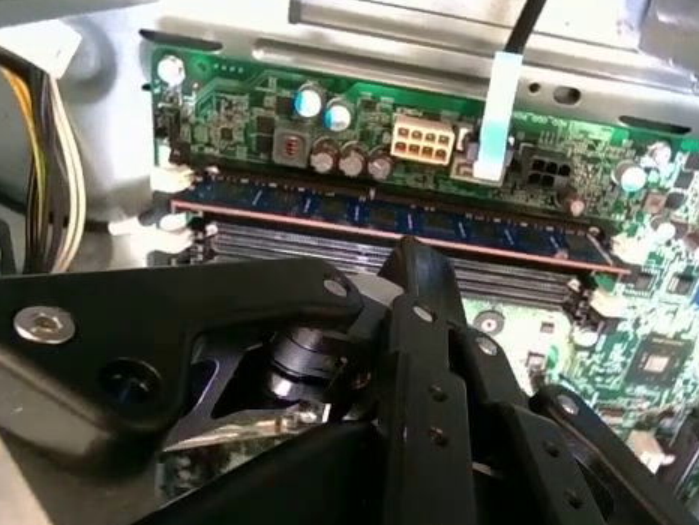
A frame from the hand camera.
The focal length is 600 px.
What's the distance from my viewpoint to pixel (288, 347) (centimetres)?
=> ~10.6 cm
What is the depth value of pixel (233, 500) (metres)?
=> ~0.066 m
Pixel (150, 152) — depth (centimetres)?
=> ~21.2 cm
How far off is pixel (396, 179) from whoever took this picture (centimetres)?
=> ~19.9 cm
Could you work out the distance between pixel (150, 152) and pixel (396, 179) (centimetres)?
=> ~8.6 cm
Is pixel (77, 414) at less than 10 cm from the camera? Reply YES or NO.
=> YES
